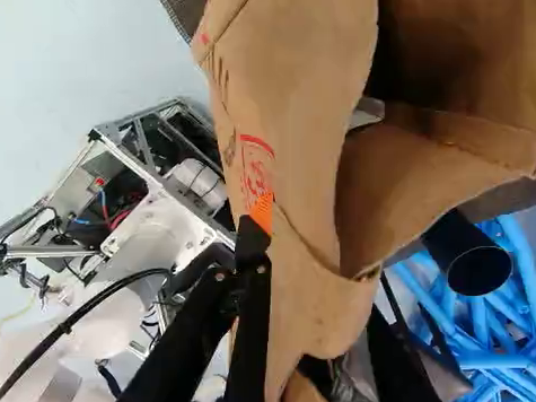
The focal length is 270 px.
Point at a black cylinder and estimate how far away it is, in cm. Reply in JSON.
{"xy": [476, 264], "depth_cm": 39.4}
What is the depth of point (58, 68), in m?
1.051
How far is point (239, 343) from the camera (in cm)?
9.5
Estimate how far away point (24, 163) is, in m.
1.199
